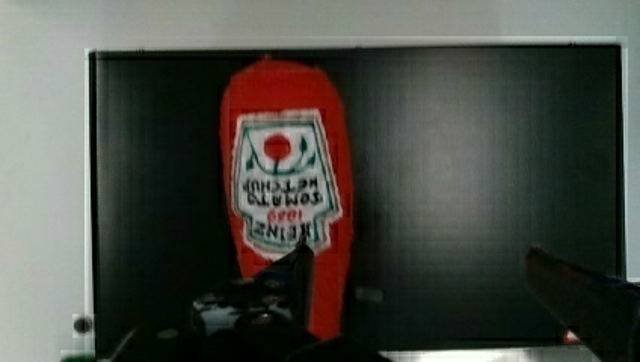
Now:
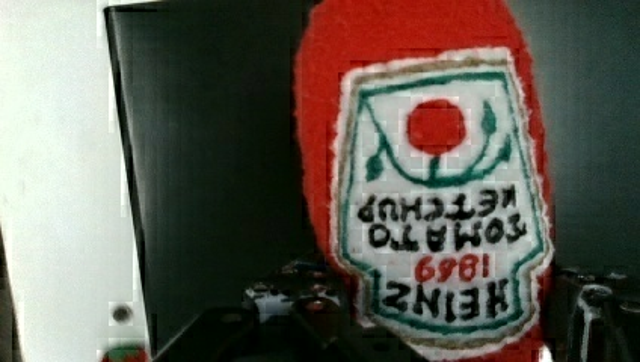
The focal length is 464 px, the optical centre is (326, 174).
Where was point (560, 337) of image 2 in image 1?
moved
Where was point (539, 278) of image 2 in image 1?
moved
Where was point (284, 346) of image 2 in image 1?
on the gripper
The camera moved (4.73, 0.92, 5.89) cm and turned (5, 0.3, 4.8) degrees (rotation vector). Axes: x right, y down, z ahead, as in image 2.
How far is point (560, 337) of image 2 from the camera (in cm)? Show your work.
Match in image 1: it moved, so can't triangulate
Estimated depth ≈ 12.5 cm
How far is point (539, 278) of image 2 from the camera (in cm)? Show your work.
Match in image 1: it moved, so can't triangulate
Estimated depth ≈ 12.5 cm
